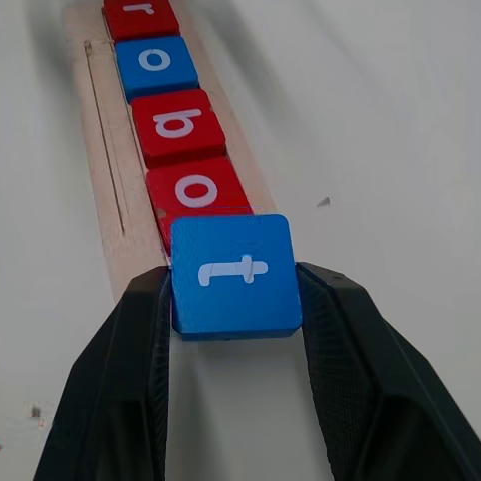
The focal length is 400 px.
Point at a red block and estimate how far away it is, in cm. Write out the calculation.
Location: (179, 129)
Endpoints: (138, 134), (217, 120)
Span in the image = √((217 - 138)² + (134 - 120)²) = 80 px
True span ≈ 3.1 cm
Depth = focal length · true span / span in the image = 400 · 3.1 / 80 = 15.5 cm
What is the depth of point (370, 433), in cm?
6.3
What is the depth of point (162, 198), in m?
0.134
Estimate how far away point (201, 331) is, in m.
0.090
